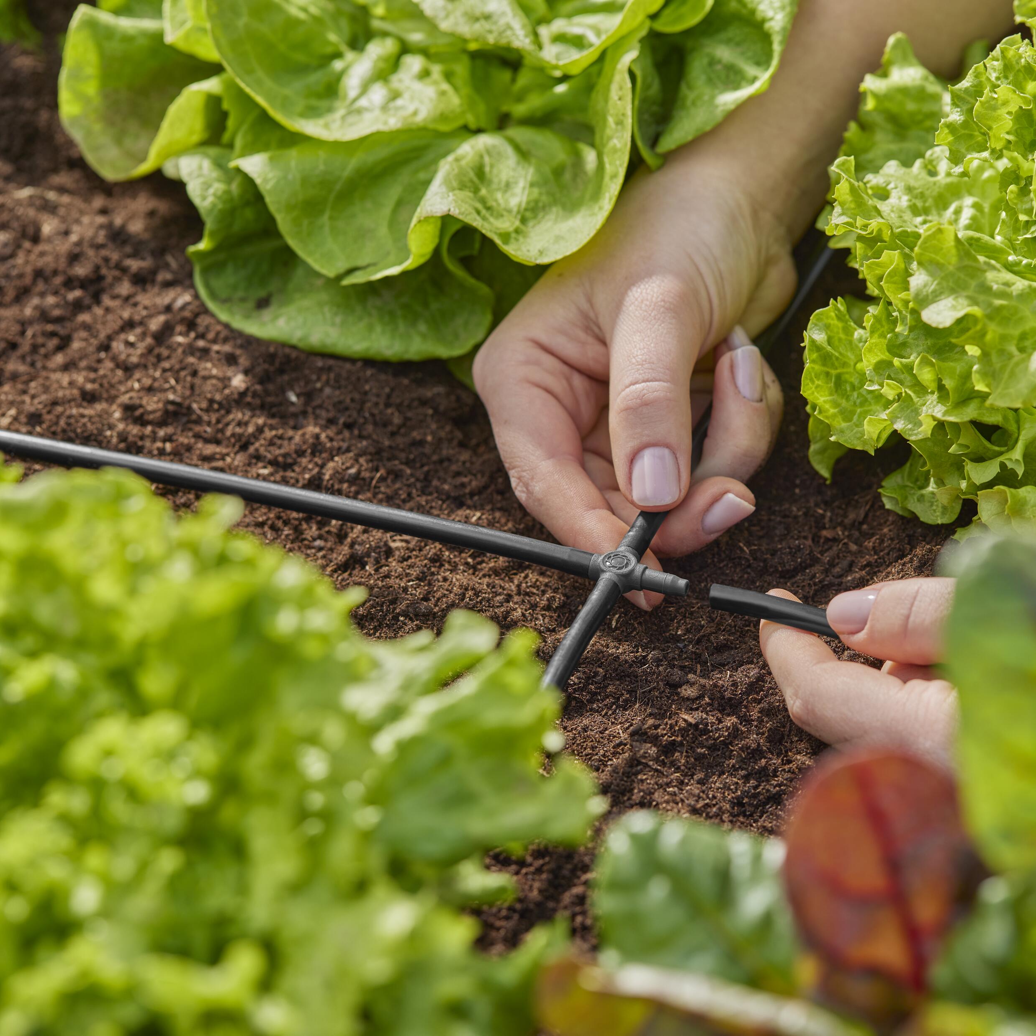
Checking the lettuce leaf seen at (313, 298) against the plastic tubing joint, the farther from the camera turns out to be the lettuce leaf.
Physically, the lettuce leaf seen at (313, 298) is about 17.6 centimetres in length.
